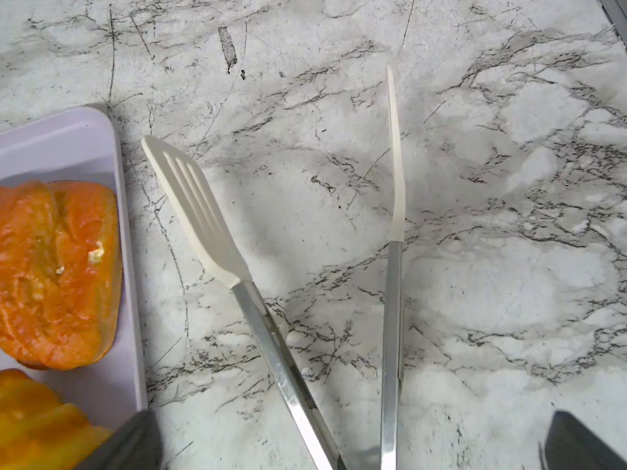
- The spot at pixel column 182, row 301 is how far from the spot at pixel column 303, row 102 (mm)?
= 152
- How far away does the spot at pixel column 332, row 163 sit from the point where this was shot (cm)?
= 27.5
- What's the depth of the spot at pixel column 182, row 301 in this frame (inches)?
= 10.4
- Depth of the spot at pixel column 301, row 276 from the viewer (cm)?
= 25.5
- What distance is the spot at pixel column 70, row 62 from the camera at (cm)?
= 34.8
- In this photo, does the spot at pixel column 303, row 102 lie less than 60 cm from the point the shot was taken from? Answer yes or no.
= yes
